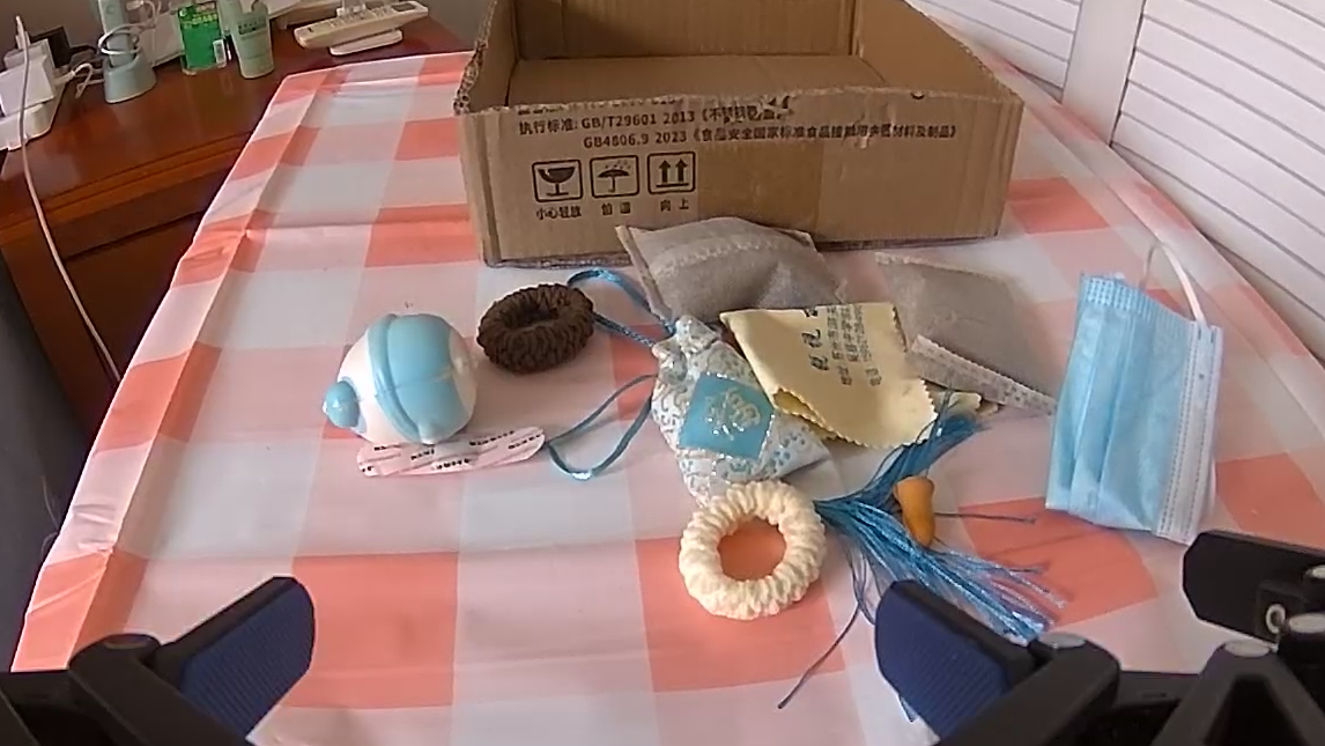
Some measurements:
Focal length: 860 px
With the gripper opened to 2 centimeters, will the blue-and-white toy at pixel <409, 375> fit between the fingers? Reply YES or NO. NO.
